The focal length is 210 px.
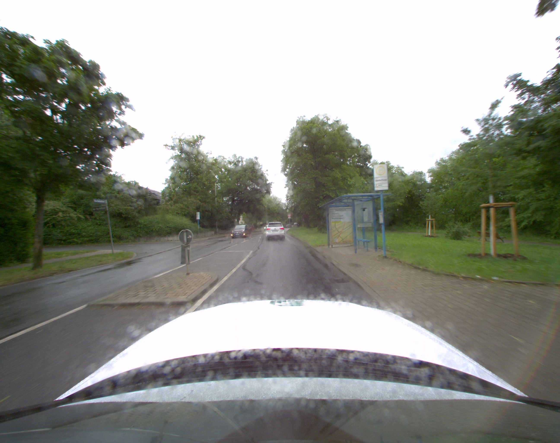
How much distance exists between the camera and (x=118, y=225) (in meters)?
19.4

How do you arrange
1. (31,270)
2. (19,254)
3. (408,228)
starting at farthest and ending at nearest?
(408,228) > (19,254) > (31,270)

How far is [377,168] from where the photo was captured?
742 centimetres

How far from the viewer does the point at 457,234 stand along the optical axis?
1731 cm

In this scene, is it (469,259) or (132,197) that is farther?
(132,197)

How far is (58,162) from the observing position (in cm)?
681

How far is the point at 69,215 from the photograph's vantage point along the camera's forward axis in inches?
687

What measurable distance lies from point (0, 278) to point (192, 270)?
5.15 metres

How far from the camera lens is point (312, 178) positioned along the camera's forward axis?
25.7m

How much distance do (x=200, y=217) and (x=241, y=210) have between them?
23248 millimetres

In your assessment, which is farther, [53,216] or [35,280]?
[53,216]

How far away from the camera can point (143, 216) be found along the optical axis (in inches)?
932

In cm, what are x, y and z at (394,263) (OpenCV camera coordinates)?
(339, 130, 644)

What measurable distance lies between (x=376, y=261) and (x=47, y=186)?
1144 centimetres

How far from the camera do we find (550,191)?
15.6 meters

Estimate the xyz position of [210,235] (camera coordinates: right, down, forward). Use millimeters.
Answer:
(-10989, 2259, 31218)

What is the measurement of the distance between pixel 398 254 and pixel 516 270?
9.05 ft

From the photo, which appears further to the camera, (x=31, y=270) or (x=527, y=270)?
(x=31, y=270)

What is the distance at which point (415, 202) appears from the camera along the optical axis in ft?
148

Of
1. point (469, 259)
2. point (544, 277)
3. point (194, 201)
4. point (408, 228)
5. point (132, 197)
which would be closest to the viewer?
point (544, 277)

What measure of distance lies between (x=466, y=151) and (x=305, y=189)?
53.5 feet

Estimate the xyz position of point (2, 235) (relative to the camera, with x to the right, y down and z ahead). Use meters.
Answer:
(-10.99, 0.59, 8.19)

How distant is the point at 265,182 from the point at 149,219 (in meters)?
25.1
